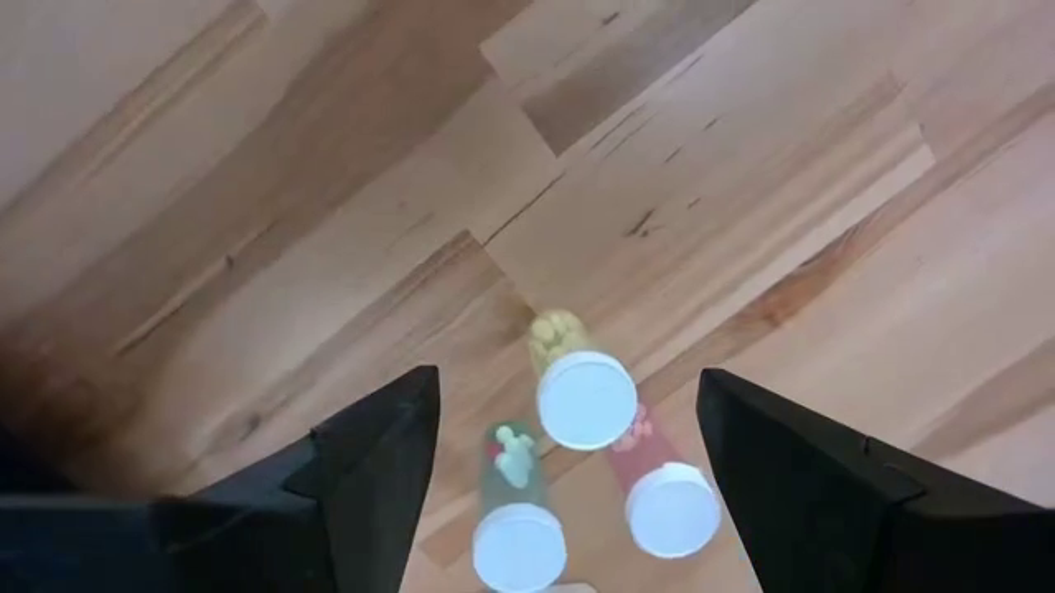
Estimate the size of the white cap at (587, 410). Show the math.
Real size ≈ 2.8 cm
Endpoints: (587, 351), (587, 450)
Size in the image = 450 - 351 = 99 px
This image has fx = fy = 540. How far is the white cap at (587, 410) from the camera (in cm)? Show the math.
Distance = focal length × real size / size in the image = 540 × 2.8 / 99 = 15.3 cm
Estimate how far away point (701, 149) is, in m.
0.196
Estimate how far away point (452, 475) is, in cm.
21.7
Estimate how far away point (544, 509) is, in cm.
17.0
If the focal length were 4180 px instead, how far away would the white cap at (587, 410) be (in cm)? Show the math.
Distance = focal length × real size / size in the image = 4180 × 2.8 / 99 = 118.2 cm
